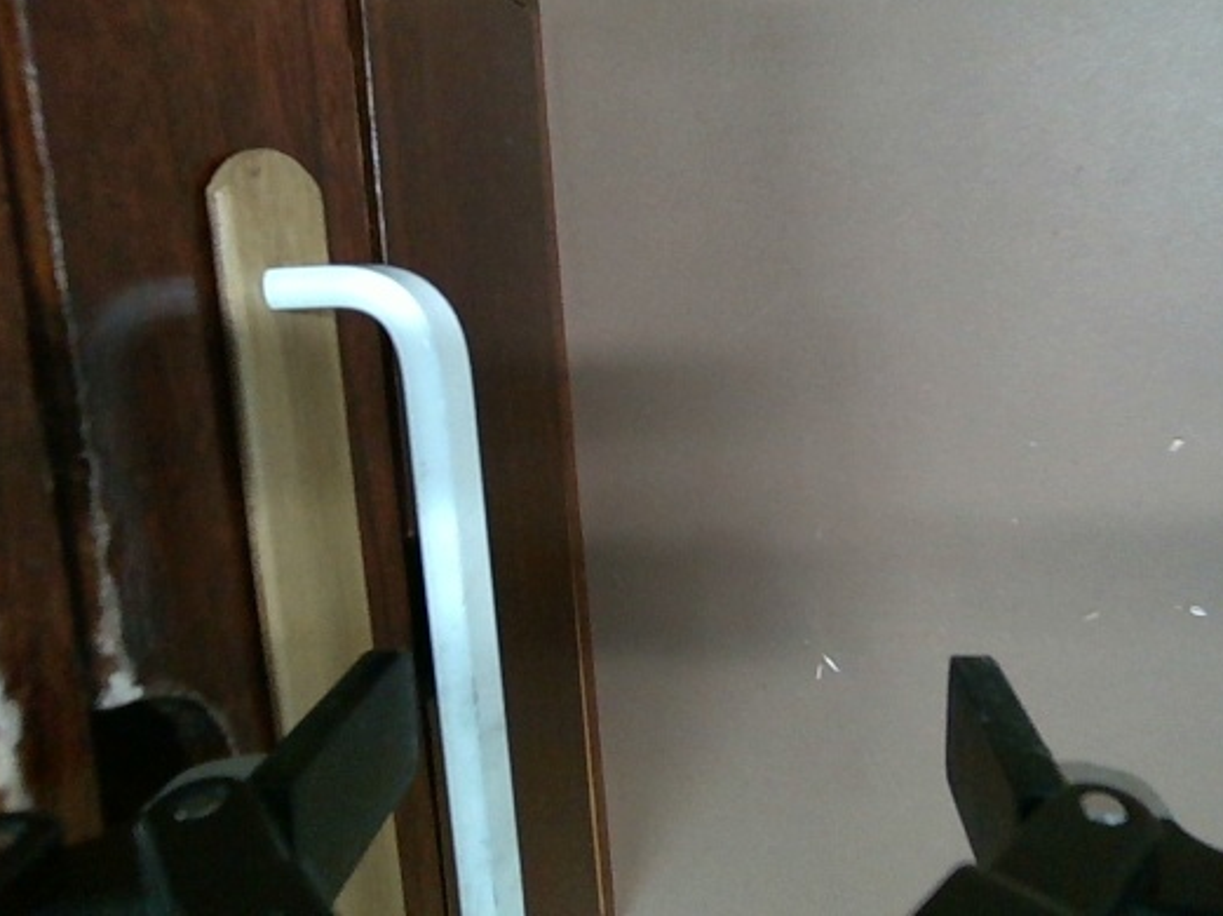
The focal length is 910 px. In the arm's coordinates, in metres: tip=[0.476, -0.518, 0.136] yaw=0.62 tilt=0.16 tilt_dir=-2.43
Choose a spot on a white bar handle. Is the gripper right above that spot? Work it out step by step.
White bar handle: at (447, 543)
Going straight down, the gripper lands at: (779, 499)
Gap right in the picture ≈ -0.038 m
Gap up in the picture ≈ 0.032 m (as if seen from straight overhead; perspective puts the point's pixel below the landing spot)
Picture right, in the arm's axes = (cos(yaw), sin(yaw)) = (cos(0.62), sin(0.62)) = (0.814, 0.581)
Picture up, in the arm's axes = (-sin(yaw), cos(yaw)) = (-0.581, 0.814)
Move = gap right · picture right + gap up · picture up = -0.038 · (0.814, 0.581) + 0.032 · (-0.581, 0.814) = (-0.050, 0.004) m
New position = tip + move = (0.476, -0.518) + (-0.050, 0.004) = (0.426, -0.514) m
Distance to move = √((-0.050)² + 0.004²) = 0.050 m
Lined up (within 0.02 m)? 0.050 ≥ 0.02, so no
